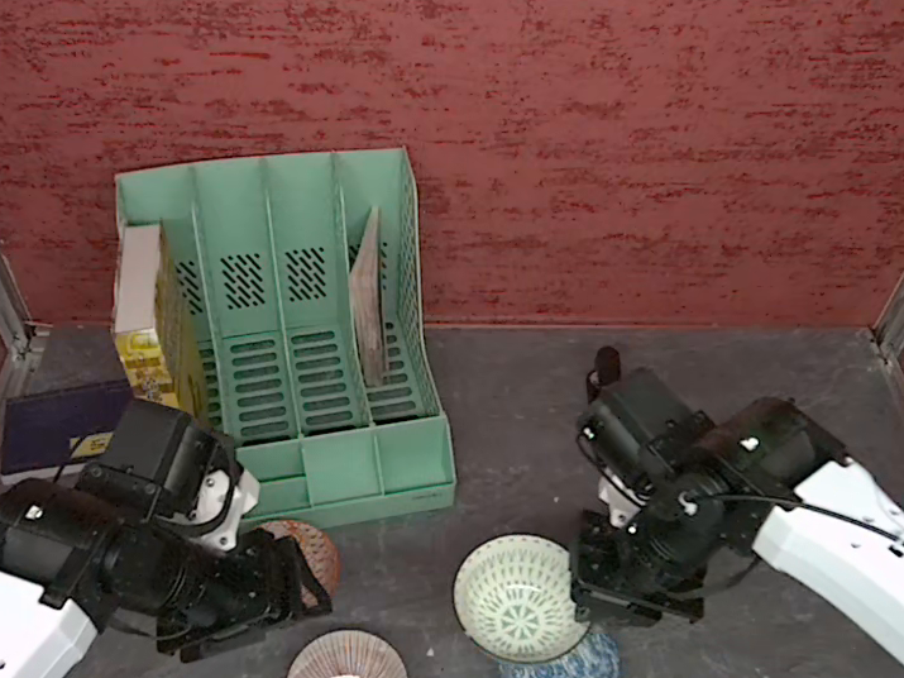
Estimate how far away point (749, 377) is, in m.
1.192
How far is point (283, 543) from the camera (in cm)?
66.7
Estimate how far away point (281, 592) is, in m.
0.641
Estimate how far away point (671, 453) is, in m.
0.588
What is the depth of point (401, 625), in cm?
96.2
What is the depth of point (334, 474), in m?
1.018
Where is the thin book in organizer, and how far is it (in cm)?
(372, 325), 112.5 cm
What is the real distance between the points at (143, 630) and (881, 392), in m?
1.001
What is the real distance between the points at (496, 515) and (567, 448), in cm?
13.3
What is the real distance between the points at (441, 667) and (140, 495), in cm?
47.5
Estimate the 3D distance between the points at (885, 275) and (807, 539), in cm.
84.6
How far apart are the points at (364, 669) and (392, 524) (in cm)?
19.8
